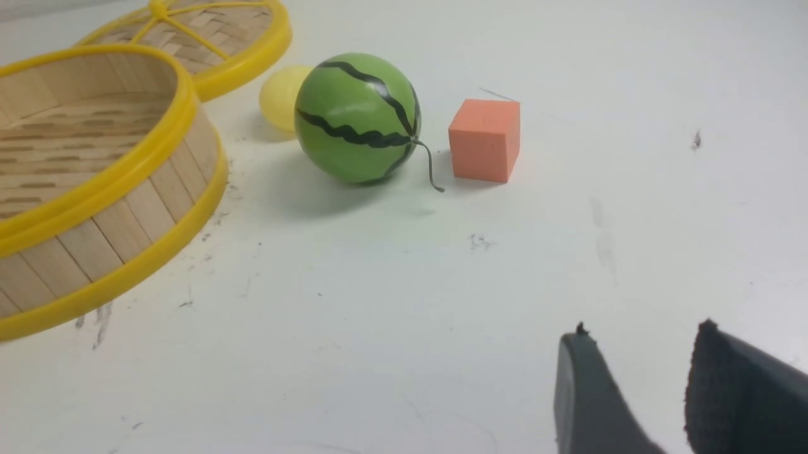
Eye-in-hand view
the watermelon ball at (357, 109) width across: 2.9 in
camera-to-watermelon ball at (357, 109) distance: 12.5 in
